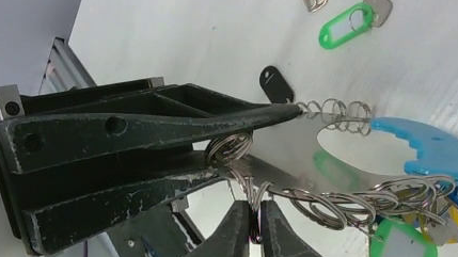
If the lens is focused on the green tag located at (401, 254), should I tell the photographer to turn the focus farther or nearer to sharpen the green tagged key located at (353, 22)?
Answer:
farther
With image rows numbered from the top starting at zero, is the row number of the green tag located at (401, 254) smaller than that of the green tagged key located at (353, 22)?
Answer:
no
